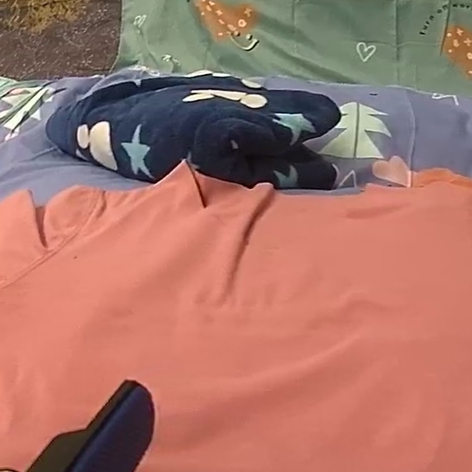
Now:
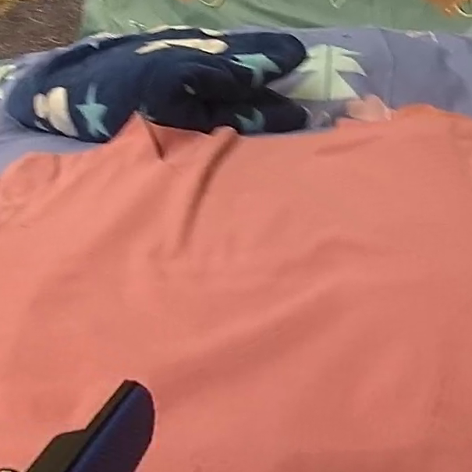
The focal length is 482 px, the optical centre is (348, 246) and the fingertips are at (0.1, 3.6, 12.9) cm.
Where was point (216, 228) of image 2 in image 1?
[256, 279]
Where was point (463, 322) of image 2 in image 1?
[470, 380]
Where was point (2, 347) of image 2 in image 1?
[56, 369]
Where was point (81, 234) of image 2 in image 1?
[131, 272]
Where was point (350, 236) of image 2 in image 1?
[374, 297]
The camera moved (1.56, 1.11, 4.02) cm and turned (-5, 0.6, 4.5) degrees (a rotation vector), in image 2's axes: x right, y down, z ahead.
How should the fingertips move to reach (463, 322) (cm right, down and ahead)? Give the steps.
Match in image 1: (470, 380)
Lens distortion: small
Without the rotation = (470, 380) rotated by (5, -0.6, -4.5) degrees = (471, 326)
Shift in x = 471 - 463 = 8 px, too small to triangulate
Depth ~ 24.4 cm
Right of the camera ~ 6.0 cm
Down from the camera ~ 4.0 cm
Offset = (right, down, depth) - fingertips = (6.0, 4.0, 24.4) - (0.1, 3.6, 12.9) = (5.9, 0.4, 11.5) cm
Between the fingers? no
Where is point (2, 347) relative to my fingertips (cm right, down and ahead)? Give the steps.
Match in image 1: (56, 369)
Lens distortion: too large to triangulate
Depth ~ 20.7 cm
Right of the camera ~ -18.8 cm
Down from the camera ~ 5.5 cm
Offset = (right, down, depth) - fingertips = (-18.8, 5.5, 20.7) - (0.1, 3.6, 12.9) = (-18.9, 1.9, 7.8) cm
Between the fingers? no
